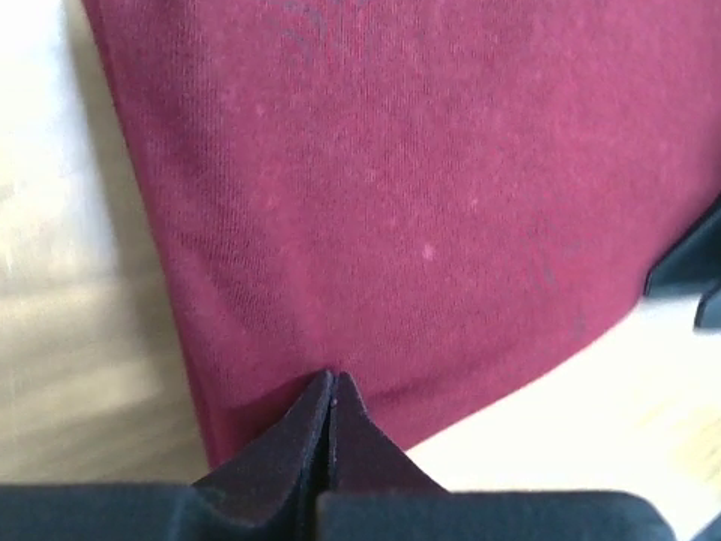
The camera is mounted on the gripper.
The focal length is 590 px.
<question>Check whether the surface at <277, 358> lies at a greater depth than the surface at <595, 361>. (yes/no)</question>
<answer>No</answer>
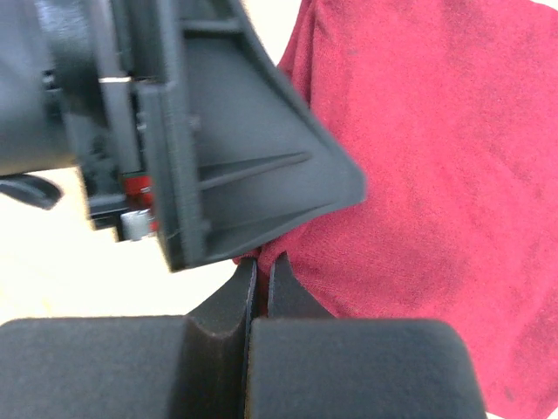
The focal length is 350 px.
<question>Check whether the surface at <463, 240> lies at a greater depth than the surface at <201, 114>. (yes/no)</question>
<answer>Yes</answer>
